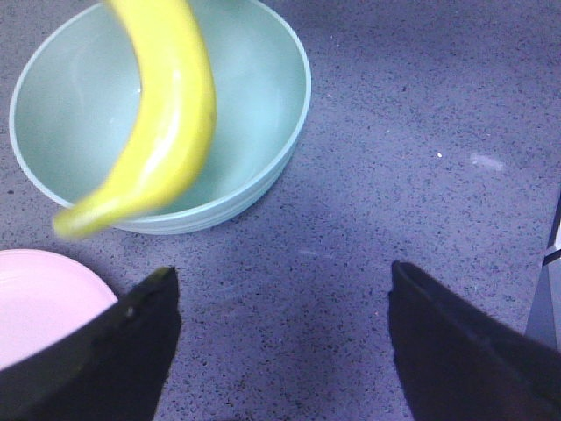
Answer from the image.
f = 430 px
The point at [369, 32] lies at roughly 432 mm from the camera.
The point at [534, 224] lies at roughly 332 mm from the camera.
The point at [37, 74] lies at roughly 292 mm from the camera.
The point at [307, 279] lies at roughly 317 mm from the camera.
